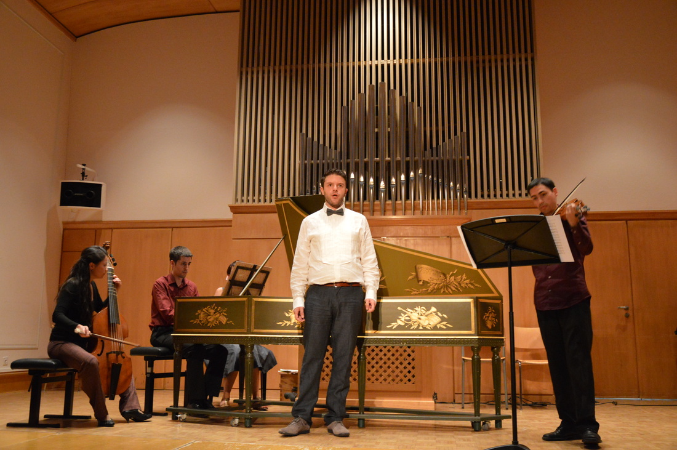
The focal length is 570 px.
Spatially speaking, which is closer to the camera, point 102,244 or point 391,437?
point 391,437

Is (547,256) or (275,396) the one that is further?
(275,396)

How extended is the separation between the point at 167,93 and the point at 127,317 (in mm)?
2976

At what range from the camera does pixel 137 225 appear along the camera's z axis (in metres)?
7.23

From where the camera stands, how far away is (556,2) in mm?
6988

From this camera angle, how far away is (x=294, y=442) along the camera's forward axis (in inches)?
122

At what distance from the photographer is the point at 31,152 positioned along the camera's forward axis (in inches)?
276

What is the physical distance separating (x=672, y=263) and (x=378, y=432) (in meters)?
4.30

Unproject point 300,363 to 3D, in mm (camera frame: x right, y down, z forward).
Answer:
(-333, 1200, 4949)

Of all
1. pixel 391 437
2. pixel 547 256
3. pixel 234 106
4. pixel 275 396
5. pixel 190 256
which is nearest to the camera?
pixel 547 256

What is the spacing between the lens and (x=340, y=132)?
6.54 m

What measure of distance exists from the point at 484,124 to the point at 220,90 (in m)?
3.47

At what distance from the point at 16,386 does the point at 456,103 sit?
5.89 meters

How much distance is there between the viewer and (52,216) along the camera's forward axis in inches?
288

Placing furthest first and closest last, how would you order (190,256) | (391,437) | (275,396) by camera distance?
(275,396), (190,256), (391,437)

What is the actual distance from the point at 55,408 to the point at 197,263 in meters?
2.53

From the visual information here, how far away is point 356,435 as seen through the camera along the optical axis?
11.2 ft

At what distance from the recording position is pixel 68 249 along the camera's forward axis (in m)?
7.42

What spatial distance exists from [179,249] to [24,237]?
11.1ft

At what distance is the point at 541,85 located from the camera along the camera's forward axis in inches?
271

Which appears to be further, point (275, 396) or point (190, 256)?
point (275, 396)

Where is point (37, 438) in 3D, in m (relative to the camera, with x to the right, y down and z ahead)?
(-1.57, 1.11, 2.98)

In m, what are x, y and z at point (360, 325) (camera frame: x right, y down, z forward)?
(0.15, 0.65, 3.71)
